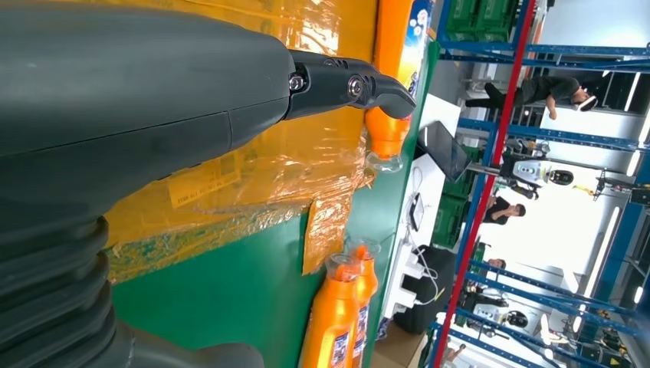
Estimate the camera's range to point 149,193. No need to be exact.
257mm
